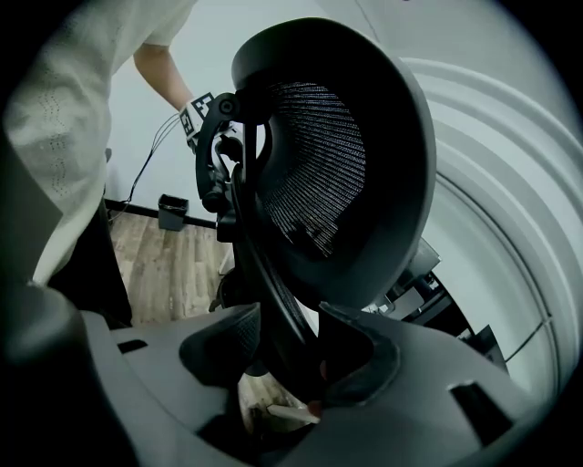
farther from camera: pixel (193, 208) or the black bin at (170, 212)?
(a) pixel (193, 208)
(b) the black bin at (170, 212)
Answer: a
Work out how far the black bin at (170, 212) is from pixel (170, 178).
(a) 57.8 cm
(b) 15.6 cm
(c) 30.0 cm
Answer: c
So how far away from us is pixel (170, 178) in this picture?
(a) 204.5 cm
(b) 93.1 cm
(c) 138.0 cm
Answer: b
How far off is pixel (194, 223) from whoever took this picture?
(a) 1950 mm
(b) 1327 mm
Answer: b
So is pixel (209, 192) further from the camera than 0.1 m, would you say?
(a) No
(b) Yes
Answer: b
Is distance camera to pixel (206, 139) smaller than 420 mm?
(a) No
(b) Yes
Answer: b
